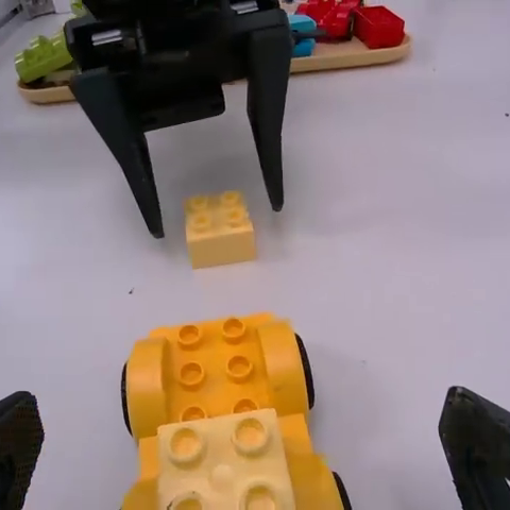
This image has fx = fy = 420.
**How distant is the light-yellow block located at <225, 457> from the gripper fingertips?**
I estimate 0.016 m.

